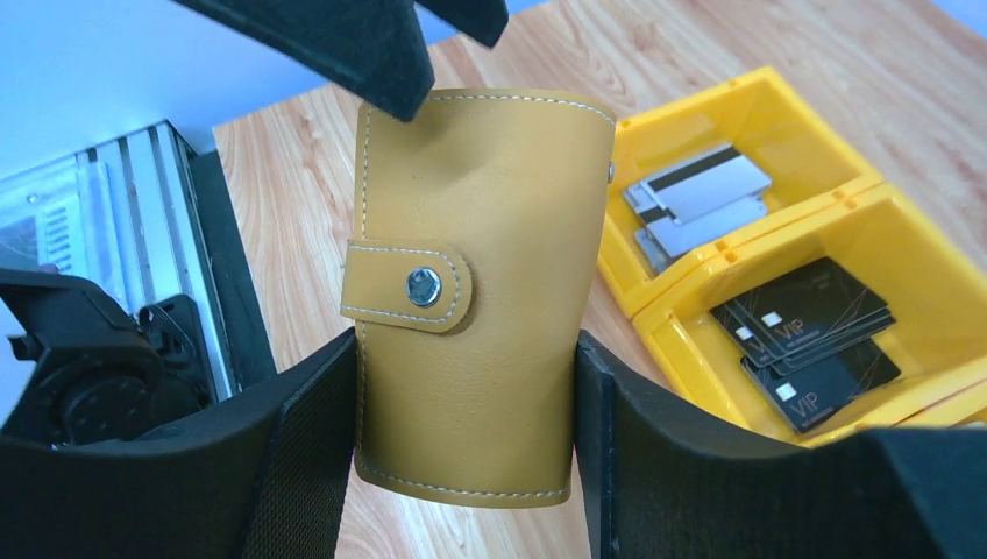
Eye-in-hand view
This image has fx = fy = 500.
Q1. how far is the black card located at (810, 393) from the camera along each axis (x forward, y left, z up)? give three numbers in inches.
A1. (12.8, -8.3, -3.0)

Q2. Roughly where is the tan leather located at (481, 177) relative to the camera, in inches? Use x forward, y left, z up for the axes and give x, y, z.
A2. (4.8, 0.1, 1.0)

